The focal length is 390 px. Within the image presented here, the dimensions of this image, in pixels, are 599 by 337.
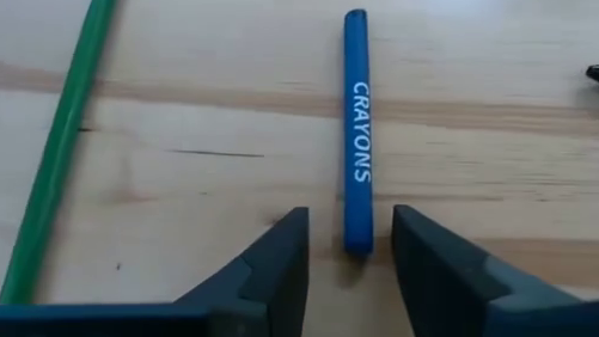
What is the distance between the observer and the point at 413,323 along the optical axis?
0.293 feet

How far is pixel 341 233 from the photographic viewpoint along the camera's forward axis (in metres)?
0.104

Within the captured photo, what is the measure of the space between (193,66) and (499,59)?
9.6 cm

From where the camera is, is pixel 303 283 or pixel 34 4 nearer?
pixel 303 283

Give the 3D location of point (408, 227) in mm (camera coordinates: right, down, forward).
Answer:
(26, 14, 90)

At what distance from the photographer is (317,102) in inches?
4.57

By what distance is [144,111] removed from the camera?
120 mm

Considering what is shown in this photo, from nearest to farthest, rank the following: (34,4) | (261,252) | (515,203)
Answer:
(261,252) < (515,203) < (34,4)

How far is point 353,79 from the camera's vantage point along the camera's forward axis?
4.45 inches

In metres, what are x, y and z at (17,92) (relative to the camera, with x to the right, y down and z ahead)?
(-0.090, -0.024, 0.126)

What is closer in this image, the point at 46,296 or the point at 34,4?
the point at 46,296

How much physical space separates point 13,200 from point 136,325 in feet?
0.342

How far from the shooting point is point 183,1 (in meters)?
0.131

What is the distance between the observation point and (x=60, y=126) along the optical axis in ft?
0.387

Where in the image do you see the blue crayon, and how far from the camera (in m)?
(356,130), 0.108 m

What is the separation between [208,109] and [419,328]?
3.27 inches

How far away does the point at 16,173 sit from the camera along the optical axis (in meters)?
0.117

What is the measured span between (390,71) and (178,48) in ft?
0.224

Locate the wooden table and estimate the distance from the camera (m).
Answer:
[194, 96], 0.120 m
